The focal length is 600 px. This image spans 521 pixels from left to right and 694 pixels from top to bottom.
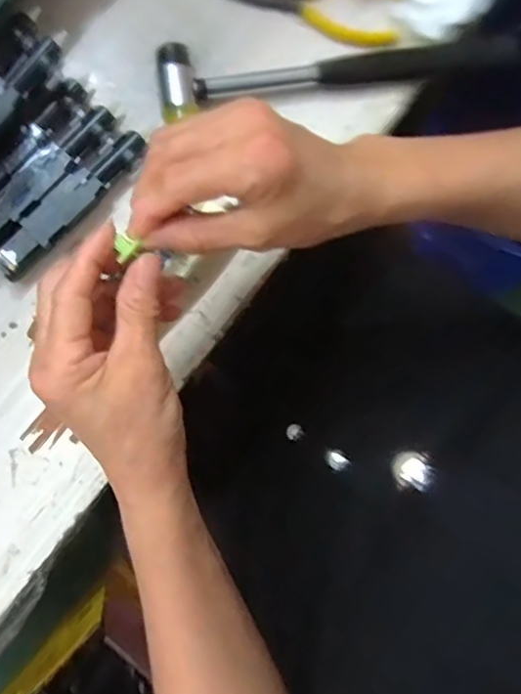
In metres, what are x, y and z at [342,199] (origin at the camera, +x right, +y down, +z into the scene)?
(0.035, -0.066, 0.266)

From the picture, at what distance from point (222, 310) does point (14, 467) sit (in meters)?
0.157

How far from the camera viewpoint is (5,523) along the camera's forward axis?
1.149 ft

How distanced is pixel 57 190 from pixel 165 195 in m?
0.140

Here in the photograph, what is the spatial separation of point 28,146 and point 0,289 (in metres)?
0.093

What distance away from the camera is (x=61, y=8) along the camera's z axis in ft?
1.238

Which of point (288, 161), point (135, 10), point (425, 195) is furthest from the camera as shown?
point (135, 10)

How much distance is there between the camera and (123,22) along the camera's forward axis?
1.265 feet

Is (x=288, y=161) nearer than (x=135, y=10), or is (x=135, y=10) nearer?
(x=288, y=161)

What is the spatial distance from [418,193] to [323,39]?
0.602 ft

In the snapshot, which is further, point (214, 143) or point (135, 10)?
point (135, 10)

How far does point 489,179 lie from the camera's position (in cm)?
30.4

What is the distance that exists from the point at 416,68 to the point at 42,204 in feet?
0.874

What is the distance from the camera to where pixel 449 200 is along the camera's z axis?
11.68 inches

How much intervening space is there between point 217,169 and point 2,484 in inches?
9.23

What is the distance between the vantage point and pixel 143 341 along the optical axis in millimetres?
261

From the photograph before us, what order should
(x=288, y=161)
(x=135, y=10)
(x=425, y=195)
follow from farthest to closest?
1. (x=135, y=10)
2. (x=425, y=195)
3. (x=288, y=161)

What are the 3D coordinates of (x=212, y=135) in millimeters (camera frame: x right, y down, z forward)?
(-21, -91, 248)

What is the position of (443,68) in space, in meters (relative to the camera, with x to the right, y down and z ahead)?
(0.121, -0.190, 0.409)

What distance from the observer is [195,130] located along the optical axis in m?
0.251

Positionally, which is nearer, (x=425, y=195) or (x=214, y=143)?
(x=214, y=143)

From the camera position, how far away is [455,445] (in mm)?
465

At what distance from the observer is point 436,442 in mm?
464
